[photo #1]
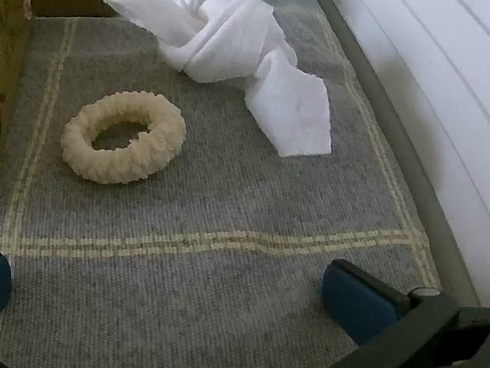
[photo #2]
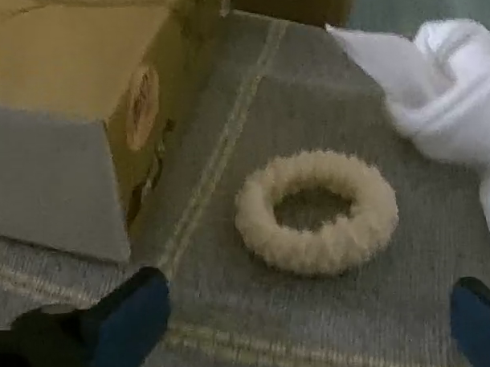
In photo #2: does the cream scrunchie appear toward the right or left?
right
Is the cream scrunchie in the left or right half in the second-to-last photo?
left
